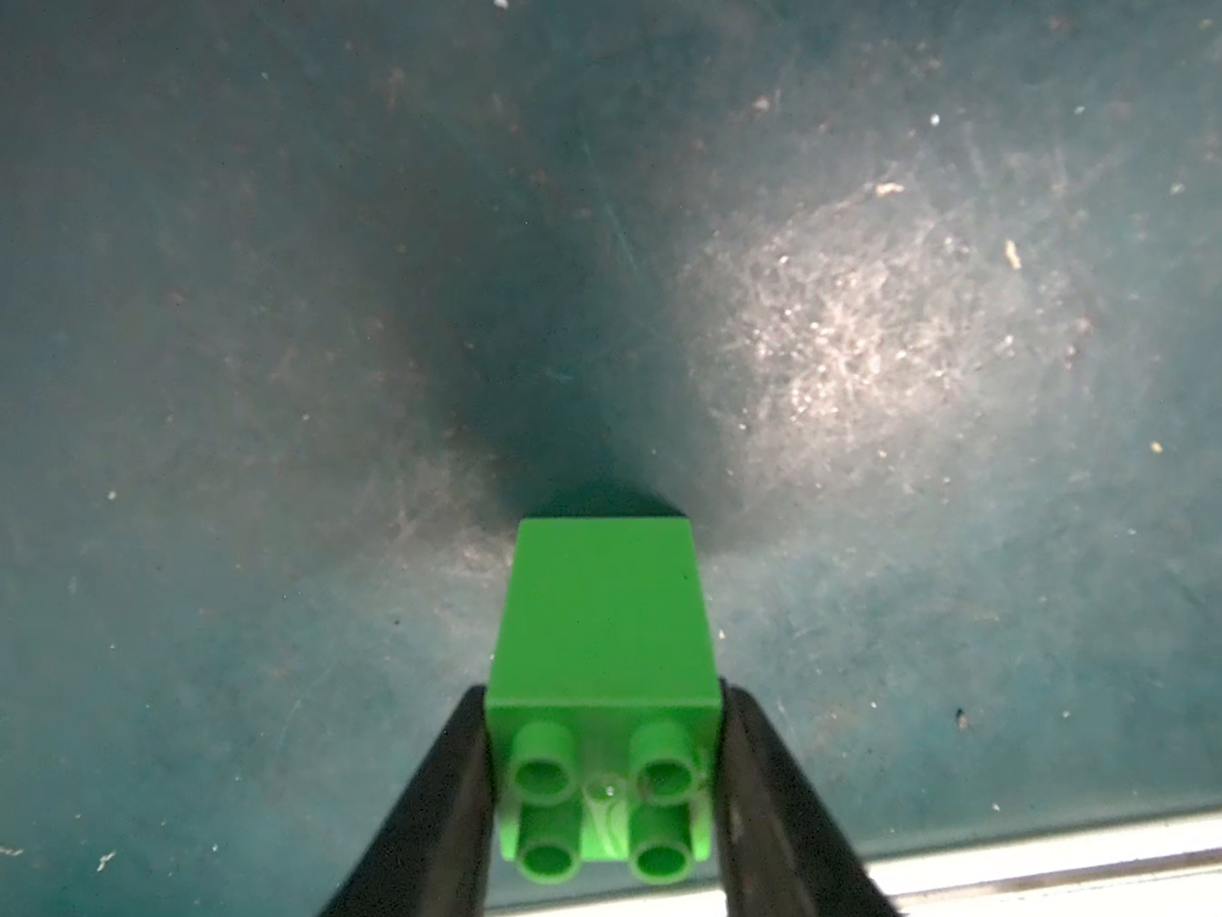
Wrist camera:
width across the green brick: 31 millimetres.
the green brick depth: 82 millimetres.
